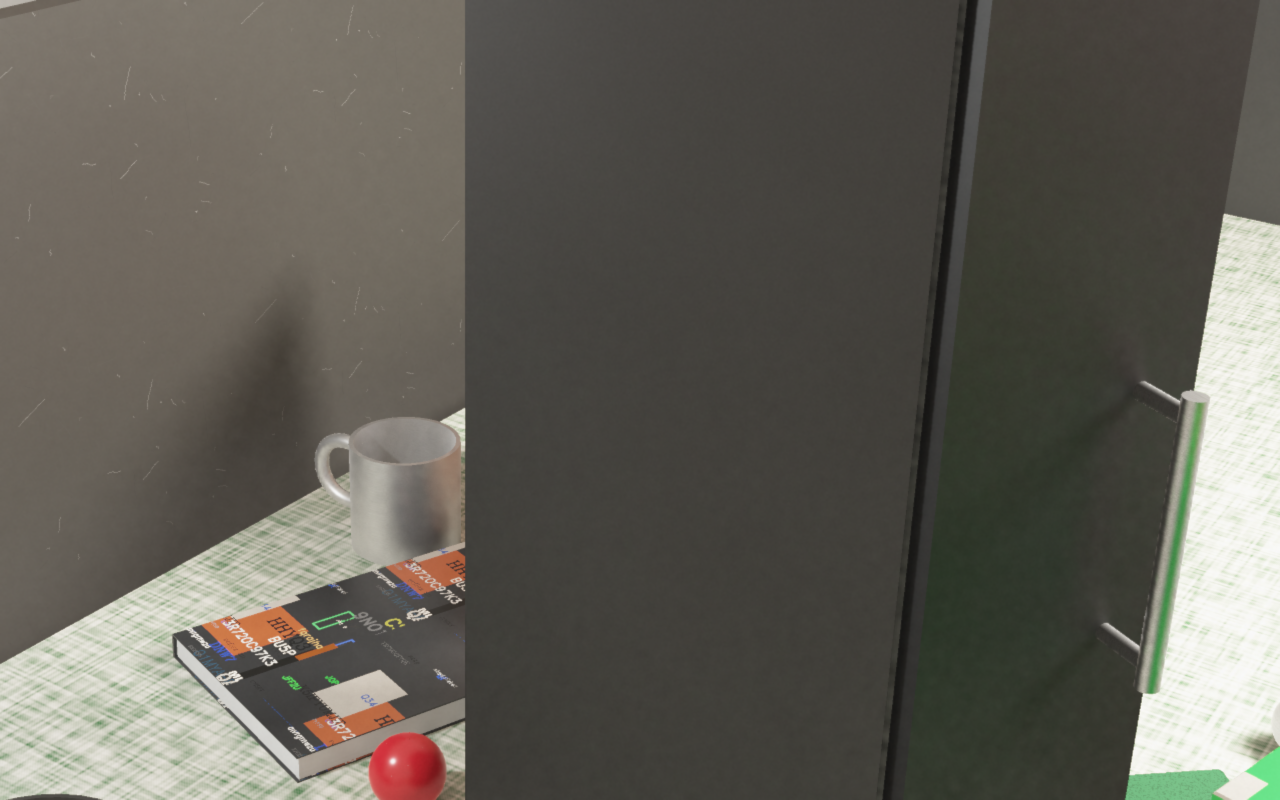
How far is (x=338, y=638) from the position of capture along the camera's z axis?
121.7cm

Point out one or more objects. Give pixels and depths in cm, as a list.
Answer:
- ball [407, 768]: 106.6 cm
- mug [398, 493]: 131.1 cm

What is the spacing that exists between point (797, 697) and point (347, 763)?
389mm

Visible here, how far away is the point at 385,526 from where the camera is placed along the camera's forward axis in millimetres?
1322

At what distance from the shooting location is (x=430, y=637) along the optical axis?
1222 mm

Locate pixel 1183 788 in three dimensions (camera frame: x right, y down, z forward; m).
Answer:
(0.293, 0.210, 1.071)

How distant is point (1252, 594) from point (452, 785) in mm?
575

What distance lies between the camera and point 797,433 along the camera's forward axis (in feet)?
2.553

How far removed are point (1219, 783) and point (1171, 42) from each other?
1.650 ft

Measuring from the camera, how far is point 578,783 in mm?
893

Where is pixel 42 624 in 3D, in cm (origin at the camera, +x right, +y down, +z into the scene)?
(-40.2, 15.1, 133.6)

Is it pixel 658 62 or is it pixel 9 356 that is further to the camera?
pixel 9 356

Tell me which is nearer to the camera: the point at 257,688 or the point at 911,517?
the point at 911,517

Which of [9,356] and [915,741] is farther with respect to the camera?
[9,356]

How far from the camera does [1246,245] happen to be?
1984mm

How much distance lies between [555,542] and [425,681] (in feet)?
1.171

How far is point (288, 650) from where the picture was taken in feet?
3.945

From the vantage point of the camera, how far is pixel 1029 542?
2.601 feet
